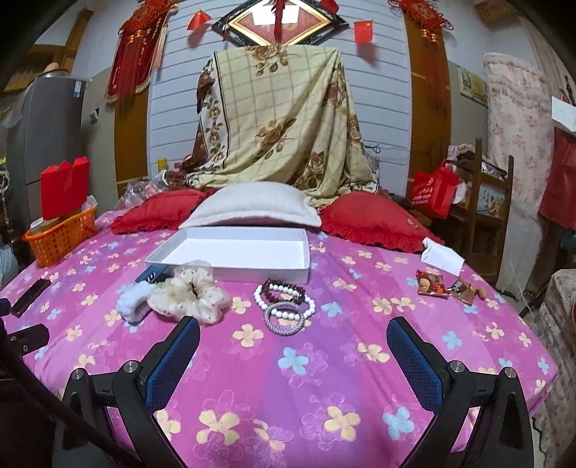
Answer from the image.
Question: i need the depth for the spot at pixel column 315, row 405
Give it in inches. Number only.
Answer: 7.4

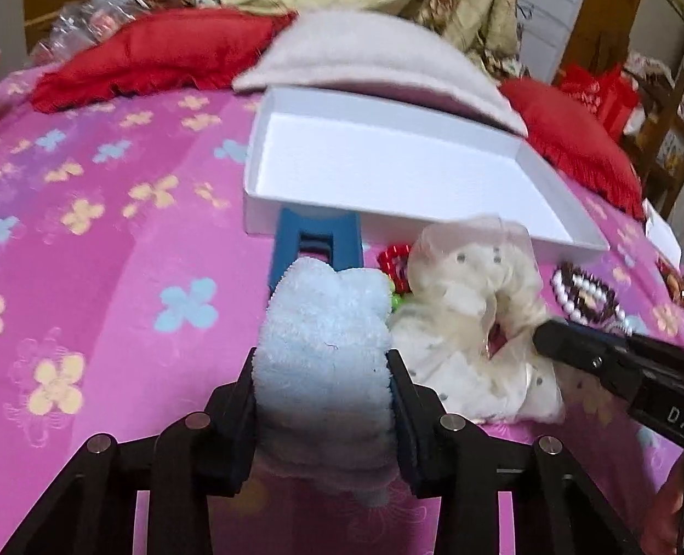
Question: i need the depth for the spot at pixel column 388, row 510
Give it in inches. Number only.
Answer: 4.9

